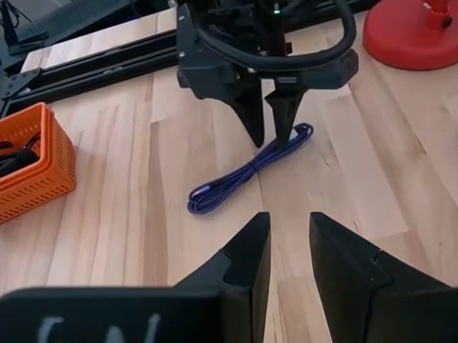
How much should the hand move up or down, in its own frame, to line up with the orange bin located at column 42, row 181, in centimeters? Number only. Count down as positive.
7.9
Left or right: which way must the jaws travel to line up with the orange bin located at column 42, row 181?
left
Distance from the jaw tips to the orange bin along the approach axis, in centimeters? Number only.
24.7
